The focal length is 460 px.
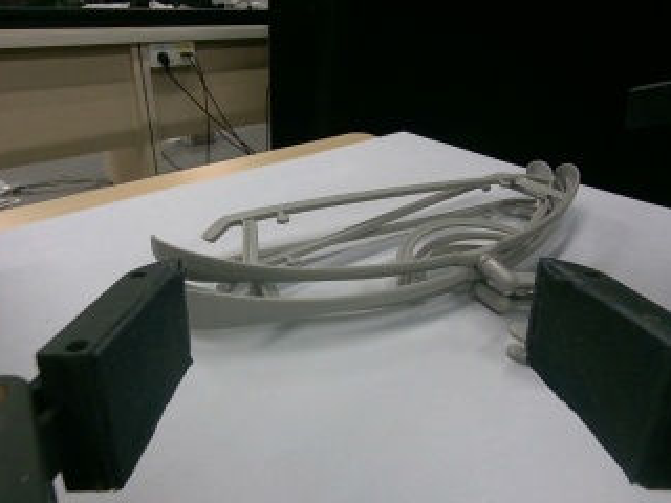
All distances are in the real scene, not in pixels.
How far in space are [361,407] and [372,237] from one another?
193mm

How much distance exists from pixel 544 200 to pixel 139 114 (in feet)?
5.06

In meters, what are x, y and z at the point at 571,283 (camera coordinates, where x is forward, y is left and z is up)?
(0.089, -0.046, -0.006)

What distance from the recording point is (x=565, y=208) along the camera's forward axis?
40.2cm

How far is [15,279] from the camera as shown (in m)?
0.35

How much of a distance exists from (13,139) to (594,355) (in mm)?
1714

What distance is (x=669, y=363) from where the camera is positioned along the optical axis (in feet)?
0.22

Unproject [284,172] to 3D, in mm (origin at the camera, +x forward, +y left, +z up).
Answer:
(554, 63, 96)

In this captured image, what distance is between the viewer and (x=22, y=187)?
2.11 m

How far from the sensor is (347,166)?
57.7 centimetres

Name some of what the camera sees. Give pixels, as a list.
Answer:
- hangers (365, 271)

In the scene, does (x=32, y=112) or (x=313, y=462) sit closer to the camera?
(x=313, y=462)

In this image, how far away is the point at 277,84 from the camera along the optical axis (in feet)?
4.97

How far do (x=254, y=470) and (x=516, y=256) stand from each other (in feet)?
0.86

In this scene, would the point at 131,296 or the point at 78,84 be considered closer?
the point at 131,296

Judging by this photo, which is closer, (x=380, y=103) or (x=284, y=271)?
(x=284, y=271)

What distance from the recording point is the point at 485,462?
0.727 feet

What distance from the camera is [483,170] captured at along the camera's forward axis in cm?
56.7
